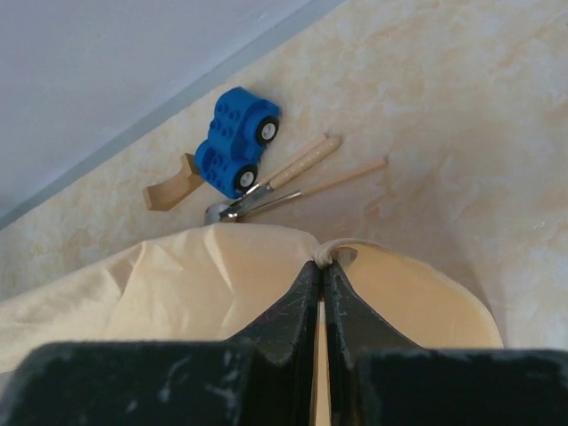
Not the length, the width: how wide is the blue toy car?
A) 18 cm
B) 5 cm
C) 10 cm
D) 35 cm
B) 5 cm
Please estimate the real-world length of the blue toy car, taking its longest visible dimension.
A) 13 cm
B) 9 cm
B) 9 cm
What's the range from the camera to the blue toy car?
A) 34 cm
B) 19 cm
A) 34 cm
